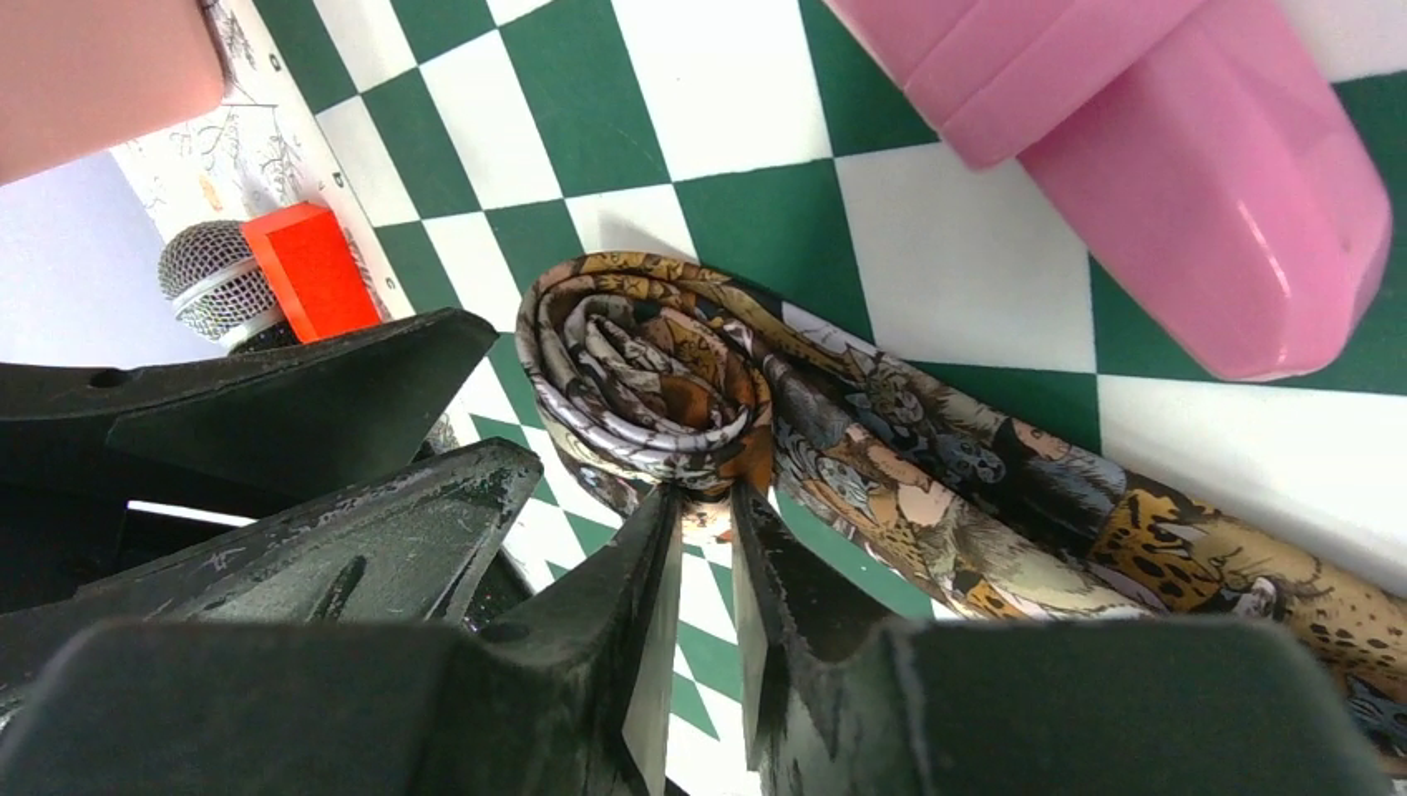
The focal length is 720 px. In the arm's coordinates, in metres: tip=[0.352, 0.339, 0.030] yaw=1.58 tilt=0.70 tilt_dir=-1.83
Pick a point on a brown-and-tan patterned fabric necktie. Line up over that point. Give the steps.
Brown-and-tan patterned fabric necktie: at (705, 388)
Going straight down, the gripper lands at: (771, 434)
Offset right in the picture: about -0.003 m
Offset up in the picture: about 0.024 m
Picture right, in the arm's axes = (cos(yaw), sin(yaw)) = (cos(1.58), sin(1.58)) = (-0.009, 1.000)
Picture up, in the arm's axes = (-sin(yaw), cos(yaw)) = (-1.000, -0.009)
Move = offset right * picture right + offset up * picture up = -0.003 * (-0.009, 1.000) + 0.024 * (-1.000, -0.009) = (-0.024, -0.003) m
New position = tip + move = (0.352, 0.339) + (-0.024, -0.003) = (0.328, 0.336) m
Length of the move = sqrt((-0.024)^2 + (-0.003)^2) = 0.024 m
Lined up before moving (within 0.02 m)? 0.024 >= 0.02, so no
